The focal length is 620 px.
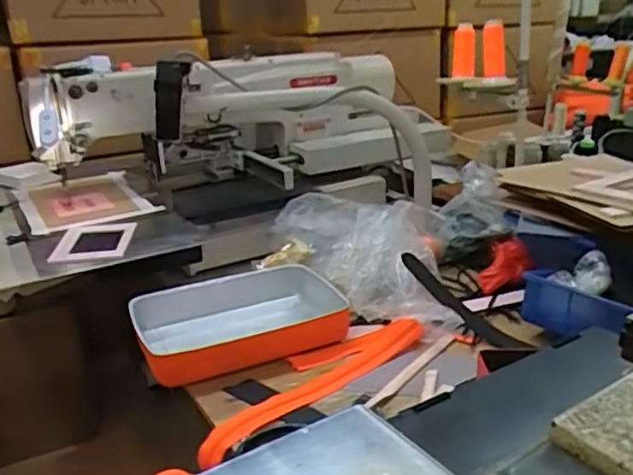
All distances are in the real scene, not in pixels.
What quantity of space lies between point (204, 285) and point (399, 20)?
1997mm

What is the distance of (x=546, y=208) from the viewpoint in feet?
2.92

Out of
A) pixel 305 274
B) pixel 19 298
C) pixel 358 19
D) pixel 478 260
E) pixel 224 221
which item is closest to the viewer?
pixel 305 274

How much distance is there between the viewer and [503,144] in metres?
1.39

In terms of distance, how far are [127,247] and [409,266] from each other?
0.47m

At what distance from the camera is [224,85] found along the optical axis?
1.13 metres

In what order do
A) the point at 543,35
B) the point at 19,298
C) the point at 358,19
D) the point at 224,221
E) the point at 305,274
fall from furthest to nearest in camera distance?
the point at 358,19 → the point at 543,35 → the point at 19,298 → the point at 224,221 → the point at 305,274

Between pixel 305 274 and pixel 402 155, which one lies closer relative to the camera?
pixel 305 274

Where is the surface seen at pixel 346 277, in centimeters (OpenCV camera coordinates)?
(4.2, 5.7, 89.6)

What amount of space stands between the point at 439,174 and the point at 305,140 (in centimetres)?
76.5

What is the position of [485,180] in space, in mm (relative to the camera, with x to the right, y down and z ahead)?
(284, -95, 1046)

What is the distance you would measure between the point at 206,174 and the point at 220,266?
0.991 feet

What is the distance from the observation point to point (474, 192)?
1055mm

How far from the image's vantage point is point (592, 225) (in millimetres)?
826

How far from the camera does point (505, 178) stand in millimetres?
1022

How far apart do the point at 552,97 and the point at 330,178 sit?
1.13m

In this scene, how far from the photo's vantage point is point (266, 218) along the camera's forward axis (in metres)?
1.13

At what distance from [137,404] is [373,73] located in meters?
1.03

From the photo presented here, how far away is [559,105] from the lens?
2.10 meters

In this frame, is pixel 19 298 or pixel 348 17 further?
pixel 348 17

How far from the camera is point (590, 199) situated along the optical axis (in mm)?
834

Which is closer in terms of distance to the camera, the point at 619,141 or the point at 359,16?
the point at 619,141

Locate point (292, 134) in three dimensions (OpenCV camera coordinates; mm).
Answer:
(-51, -224, 1354)
